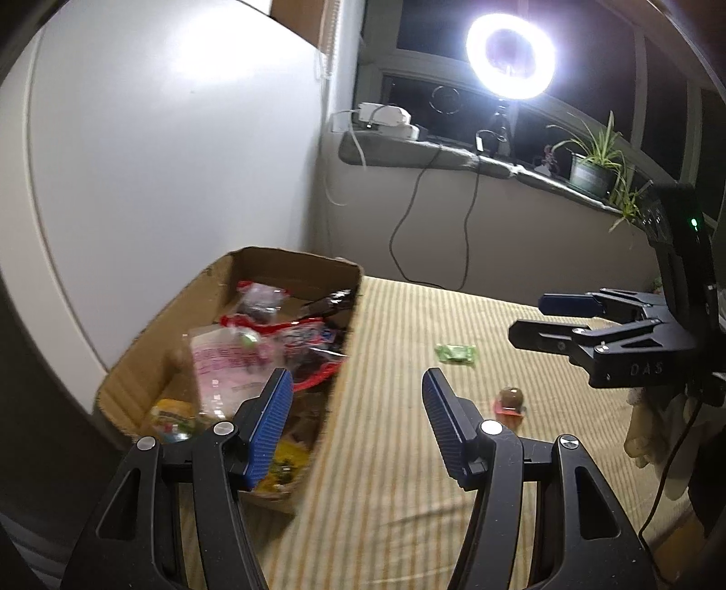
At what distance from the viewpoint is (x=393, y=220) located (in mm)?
647

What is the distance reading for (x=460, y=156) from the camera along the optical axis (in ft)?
1.80

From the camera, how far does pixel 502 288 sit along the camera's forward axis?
0.72 m

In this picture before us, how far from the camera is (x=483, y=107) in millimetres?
1064

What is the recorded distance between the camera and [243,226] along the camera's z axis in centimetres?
35.5

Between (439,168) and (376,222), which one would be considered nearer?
(439,168)

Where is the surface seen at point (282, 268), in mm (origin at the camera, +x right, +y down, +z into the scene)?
(-92, -40, 335)

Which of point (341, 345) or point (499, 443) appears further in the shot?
point (341, 345)

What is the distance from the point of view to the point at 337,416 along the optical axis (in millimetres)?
225

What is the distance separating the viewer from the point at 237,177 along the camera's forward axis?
30.6 centimetres

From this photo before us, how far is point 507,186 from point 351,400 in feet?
2.00

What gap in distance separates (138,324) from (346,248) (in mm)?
575

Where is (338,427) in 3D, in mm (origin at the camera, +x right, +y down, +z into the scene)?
(-16, 106, 217)

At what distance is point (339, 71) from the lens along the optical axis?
0.53 m

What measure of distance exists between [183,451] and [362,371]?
8.50 inches

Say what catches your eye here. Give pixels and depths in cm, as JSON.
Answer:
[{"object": "cardboard box", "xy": [136, 363], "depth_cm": 17.7}]

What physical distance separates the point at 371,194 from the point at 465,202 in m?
0.23

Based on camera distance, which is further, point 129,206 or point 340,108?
point 340,108
